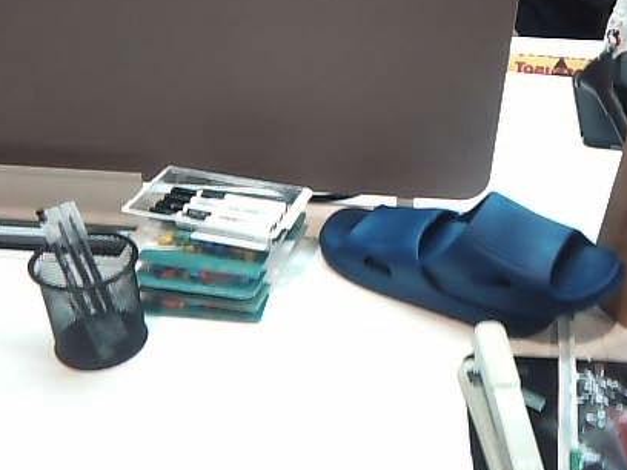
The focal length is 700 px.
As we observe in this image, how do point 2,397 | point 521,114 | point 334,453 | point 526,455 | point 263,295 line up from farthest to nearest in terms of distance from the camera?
point 521,114
point 263,295
point 2,397
point 334,453
point 526,455

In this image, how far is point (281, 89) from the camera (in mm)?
800

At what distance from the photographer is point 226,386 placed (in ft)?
2.081

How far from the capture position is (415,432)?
585 mm

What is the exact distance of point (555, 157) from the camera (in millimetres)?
999

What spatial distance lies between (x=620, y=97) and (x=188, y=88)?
693 millimetres

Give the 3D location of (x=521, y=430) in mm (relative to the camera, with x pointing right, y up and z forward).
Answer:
(159, -150, 525)

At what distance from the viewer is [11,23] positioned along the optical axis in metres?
0.798

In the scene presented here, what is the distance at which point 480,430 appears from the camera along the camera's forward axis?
22.52 inches

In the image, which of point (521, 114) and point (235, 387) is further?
point (521, 114)

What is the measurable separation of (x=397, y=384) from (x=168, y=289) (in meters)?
0.251

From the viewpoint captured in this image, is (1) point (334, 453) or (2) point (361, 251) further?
(2) point (361, 251)

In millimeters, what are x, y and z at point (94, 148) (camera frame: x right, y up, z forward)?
(-264, 106, 876)

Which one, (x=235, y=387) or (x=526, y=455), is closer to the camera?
(x=526, y=455)

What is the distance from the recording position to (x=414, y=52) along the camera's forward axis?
0.755 m

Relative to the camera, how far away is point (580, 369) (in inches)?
24.87

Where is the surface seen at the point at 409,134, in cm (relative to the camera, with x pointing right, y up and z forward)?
(11.2, 11.8, 81.1)

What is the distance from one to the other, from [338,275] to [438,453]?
25.5cm

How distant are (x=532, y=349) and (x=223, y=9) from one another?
47.6cm

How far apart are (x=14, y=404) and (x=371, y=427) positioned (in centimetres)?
30.5

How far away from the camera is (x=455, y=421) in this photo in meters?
0.593

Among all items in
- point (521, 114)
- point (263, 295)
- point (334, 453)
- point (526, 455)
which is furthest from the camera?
point (521, 114)

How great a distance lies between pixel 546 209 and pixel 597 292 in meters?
0.268
